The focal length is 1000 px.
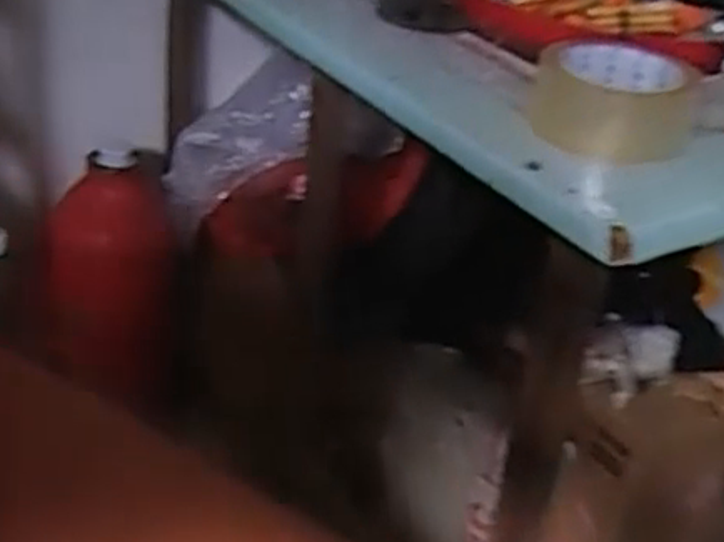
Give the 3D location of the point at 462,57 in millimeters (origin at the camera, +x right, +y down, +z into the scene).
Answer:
(78, -167, 783)

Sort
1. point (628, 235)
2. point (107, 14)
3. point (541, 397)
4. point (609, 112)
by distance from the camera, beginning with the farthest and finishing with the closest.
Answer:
1. point (107, 14)
2. point (541, 397)
3. point (609, 112)
4. point (628, 235)

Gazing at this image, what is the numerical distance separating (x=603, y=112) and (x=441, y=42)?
0.667 feet

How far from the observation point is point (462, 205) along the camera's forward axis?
41.25 inches

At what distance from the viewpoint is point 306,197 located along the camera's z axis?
41.87 inches

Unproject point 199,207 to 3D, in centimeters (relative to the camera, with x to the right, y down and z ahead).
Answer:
(-17.7, -6.9, 107.1)

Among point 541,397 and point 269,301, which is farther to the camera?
point 269,301

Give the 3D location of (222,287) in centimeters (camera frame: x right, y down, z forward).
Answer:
(-15.5, 1.8, 110.1)

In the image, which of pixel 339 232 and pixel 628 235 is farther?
pixel 339 232

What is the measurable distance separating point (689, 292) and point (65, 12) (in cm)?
75.1

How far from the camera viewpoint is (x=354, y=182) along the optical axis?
106.0 centimetres

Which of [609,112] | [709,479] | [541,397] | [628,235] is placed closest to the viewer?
[628,235]

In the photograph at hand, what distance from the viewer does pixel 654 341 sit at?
3.109 ft

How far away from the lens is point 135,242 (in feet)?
3.526

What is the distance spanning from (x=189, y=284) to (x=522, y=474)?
464mm

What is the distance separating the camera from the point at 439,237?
41.91 inches

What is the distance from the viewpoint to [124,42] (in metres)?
1.151

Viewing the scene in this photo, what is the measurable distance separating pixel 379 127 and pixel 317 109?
71 millimetres

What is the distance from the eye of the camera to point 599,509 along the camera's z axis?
1025 millimetres

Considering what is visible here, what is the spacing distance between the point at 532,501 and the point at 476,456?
16.5 centimetres

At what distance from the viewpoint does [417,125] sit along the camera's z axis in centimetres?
67.6

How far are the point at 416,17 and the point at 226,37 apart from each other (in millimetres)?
338
